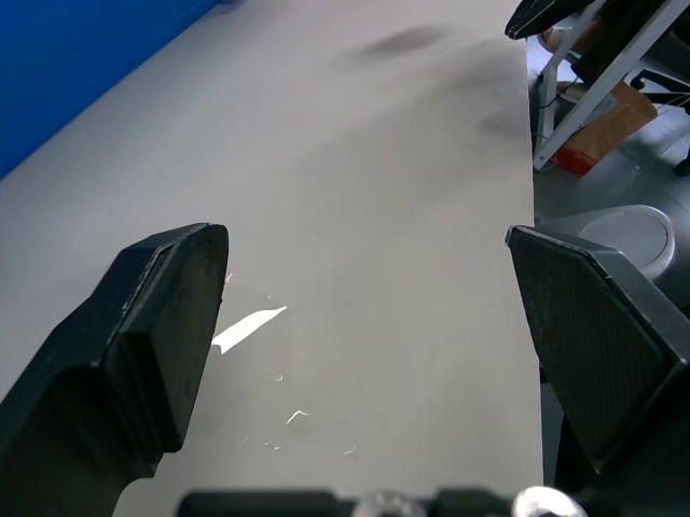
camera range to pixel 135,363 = 6cm.
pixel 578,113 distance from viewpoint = 105cm.
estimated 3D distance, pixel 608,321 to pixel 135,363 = 7cm.
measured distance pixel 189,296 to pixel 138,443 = 2cm.
